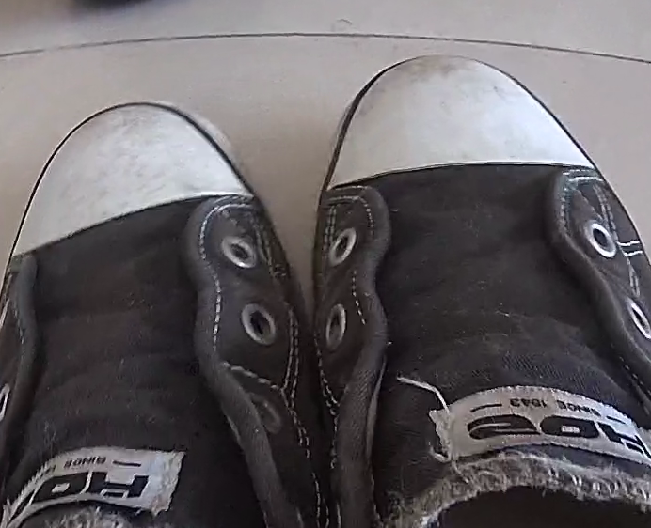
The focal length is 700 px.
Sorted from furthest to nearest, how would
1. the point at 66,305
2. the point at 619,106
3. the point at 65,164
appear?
the point at 619,106 > the point at 65,164 > the point at 66,305

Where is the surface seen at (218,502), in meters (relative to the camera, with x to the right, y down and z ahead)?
(-0.016, 0.036, 0.102)

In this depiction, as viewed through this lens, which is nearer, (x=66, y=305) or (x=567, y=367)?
(x=567, y=367)

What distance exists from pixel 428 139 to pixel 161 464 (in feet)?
0.363

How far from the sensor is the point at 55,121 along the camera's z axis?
0.270m

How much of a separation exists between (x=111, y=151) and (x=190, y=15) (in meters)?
0.124

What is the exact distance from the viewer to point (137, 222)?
6.83 inches

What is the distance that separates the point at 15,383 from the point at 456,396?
0.298ft

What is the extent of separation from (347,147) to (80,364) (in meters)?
0.098

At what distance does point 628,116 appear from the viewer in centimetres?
23.9

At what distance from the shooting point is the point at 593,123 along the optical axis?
238 millimetres

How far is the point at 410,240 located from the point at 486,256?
1.8cm

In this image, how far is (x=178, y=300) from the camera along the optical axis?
145 mm

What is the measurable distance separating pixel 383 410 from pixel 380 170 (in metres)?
0.078

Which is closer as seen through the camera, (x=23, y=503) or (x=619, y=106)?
(x=23, y=503)

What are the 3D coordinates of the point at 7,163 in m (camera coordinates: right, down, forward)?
(-0.127, -0.044, 0.263)

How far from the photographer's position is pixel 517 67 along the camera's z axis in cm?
25.5

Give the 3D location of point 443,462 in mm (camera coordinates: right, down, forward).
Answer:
(17, 28, 98)

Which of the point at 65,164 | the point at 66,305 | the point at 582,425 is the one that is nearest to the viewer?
the point at 582,425

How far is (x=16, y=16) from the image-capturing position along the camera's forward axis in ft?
1.031

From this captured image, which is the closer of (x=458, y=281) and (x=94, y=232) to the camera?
(x=458, y=281)

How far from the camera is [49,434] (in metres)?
0.115

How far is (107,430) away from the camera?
112mm
